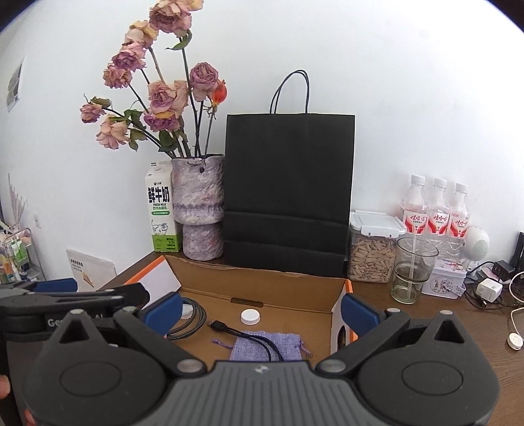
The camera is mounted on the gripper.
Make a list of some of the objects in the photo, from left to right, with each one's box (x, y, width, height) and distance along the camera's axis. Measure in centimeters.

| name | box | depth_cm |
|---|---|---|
| dried pink rose | [80, 103, 26, 20] | 40.1 |
| dried pink rose | [97, 115, 32, 34] | 37.8 |
| dried pink rose | [103, 63, 29, 25] | 35.1 |
| dried pink rose | [112, 42, 34, 29] | 28.0 |
| milk carton | [145, 161, 37, 91] | 57.3 |
| cardboard box | [165, 255, 191, 113] | 38.0 |
| white round cap | [181, 304, 13, 15] | 35.8 |
| dried pink rose | [190, 62, 28, 40] | 34.0 |
| black paper bag | [223, 102, 132, 175] | 43.7 |
| white round cap | [241, 309, 19, 16] | 35.8 |
| clear plastic food container | [348, 211, 58, 72] | 41.1 |
| glass cup | [391, 237, 48, 67] | 35.2 |
| clear plastic bottle | [399, 175, 29, 59] | 42.9 |
| white round cap | [411, 175, 14, 10] | 42.1 |
| white round cap | [434, 178, 13, 11] | 41.4 |
| white round cap | [456, 183, 12, 11] | 39.9 |

